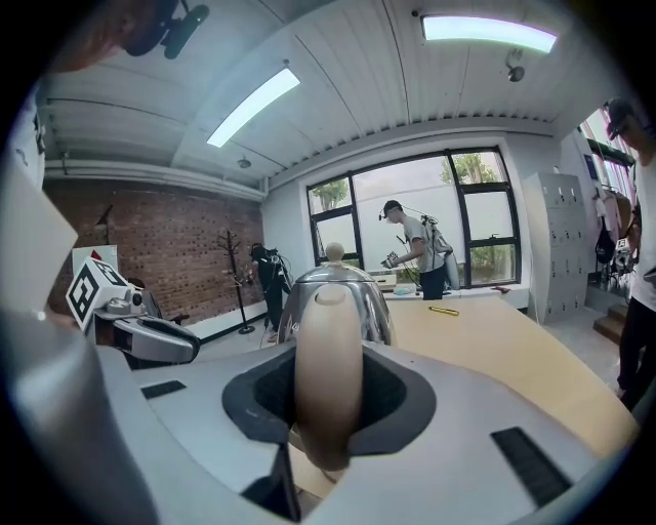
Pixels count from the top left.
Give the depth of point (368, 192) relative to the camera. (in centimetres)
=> About 247.0 centimetres.
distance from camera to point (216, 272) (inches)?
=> About 88.6 inches.
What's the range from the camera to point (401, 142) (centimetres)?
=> About 183.7 centimetres.
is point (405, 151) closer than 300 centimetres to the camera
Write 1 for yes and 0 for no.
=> 1
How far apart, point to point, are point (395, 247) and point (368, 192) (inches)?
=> About 41.1 inches.
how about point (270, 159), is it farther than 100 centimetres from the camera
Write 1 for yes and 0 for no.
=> 1
